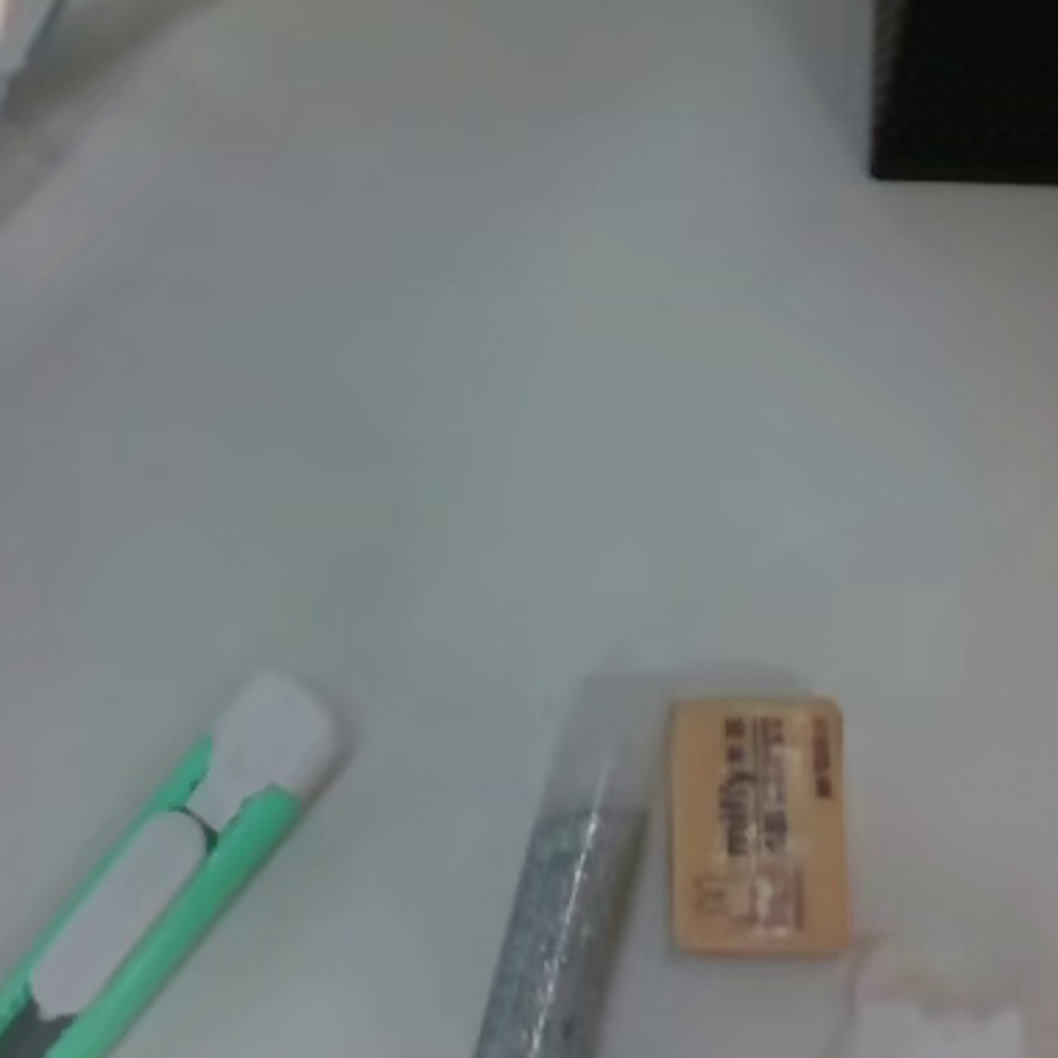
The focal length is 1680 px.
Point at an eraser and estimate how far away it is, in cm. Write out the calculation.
Pixel: (760, 824)
Opposite edges: (754, 698), (760, 954)
Size in pixels = sqrt((760 - 754)^2 + (954 - 698)^2) = 256 px
True size: about 3.2 cm
Depth = focal length * true size / size in pixels = 1680 * 3.2 / 256 = 21.0 cm
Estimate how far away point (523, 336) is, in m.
0.247
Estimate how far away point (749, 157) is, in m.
0.255
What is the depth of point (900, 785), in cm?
22.5
